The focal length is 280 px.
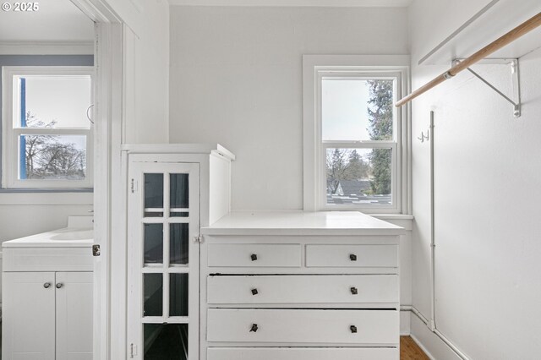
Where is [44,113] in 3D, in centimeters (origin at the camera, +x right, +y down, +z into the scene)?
(-185, -54, 231)

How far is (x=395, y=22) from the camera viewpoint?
7.48 feet

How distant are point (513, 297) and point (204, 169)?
5.14ft

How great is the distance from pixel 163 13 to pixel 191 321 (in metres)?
2.16

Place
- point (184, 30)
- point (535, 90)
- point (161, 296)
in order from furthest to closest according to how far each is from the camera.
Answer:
point (184, 30) > point (161, 296) > point (535, 90)

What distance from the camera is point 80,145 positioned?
2.33 m

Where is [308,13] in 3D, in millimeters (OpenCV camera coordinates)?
(302, -1341, 2273)

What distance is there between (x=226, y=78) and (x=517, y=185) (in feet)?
6.42

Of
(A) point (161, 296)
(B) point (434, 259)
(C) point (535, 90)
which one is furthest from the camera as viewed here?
(B) point (434, 259)

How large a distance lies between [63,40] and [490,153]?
300 centimetres

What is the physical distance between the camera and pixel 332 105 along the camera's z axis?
2.37 metres

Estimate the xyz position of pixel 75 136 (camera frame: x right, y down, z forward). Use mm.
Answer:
(-1597, -357, 2320)

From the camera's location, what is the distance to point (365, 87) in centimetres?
237

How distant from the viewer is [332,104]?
2367 mm

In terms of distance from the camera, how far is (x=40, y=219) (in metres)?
2.21

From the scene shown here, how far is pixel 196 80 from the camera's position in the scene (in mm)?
2273

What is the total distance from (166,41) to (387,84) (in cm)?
182

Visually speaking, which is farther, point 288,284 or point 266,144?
point 266,144

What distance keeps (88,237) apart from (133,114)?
1.08m

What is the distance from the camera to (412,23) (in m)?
2.22

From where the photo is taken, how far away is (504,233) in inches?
52.1

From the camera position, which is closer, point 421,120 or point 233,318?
point 233,318
